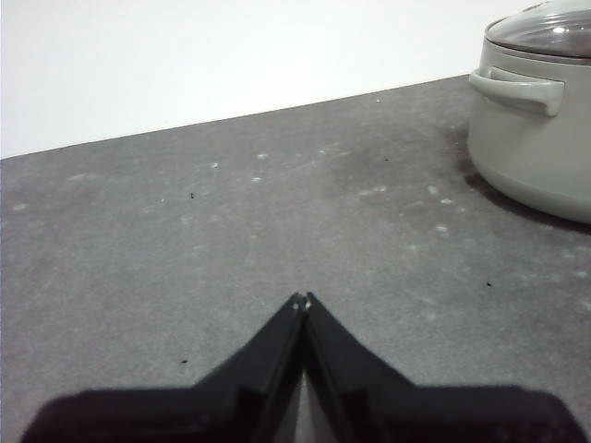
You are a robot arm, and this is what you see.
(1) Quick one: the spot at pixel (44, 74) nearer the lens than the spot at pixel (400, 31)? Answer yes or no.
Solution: yes
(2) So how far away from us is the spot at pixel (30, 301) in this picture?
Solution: 346 millimeters
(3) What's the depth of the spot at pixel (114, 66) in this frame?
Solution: 644 millimeters
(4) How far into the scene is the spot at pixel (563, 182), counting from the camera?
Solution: 319 millimeters
